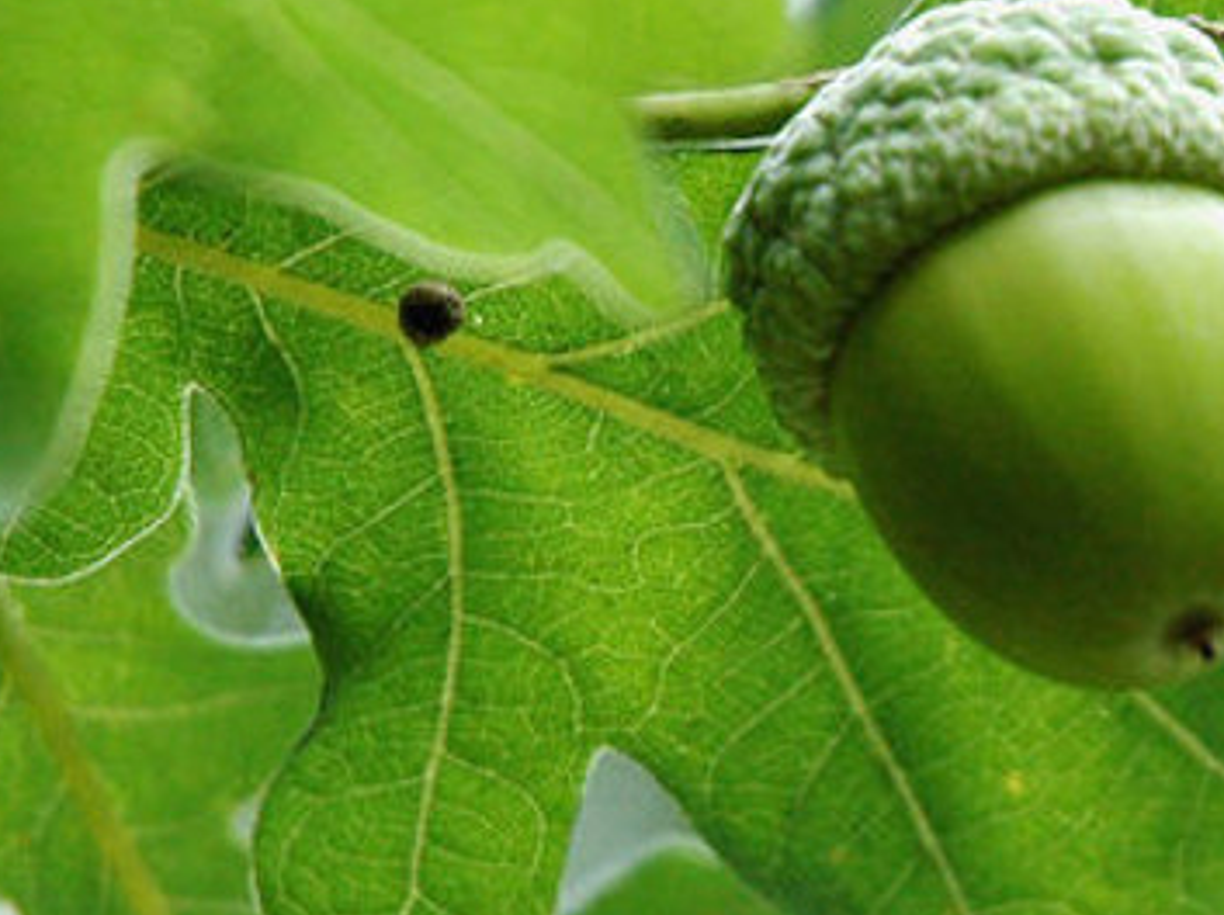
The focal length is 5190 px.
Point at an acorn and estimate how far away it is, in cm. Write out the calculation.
Position in the image: (1052, 327)
Edge pixels: (920, 15), (1204, 667)
Size in pixels = sqrt((1204 - 920)^2 + (667 - 15)^2) = 711 px
Real size: about 2.3 cm
Distance = focal length * real size / size in pixels = 5190 * 2.3 / 711 = 16.8 cm
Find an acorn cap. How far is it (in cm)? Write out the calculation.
Position in the image: (976, 161)
Edge pixels: (726, 272), (1218, 50)
Size in pixels = sqrt((1218 - 726)^2 + (272 - 50)^2) = 540 px
Real size: about 1.8 cm
Distance = focal length * real size / size in pixels = 5190 * 1.8 / 540 = 17.3 cm
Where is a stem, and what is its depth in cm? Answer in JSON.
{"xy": [726, 109], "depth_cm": 17.8}
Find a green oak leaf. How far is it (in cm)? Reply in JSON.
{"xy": [813, 653], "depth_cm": 19.8}
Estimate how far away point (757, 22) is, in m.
0.14
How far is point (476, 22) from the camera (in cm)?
14.7
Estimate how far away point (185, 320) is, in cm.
19.2
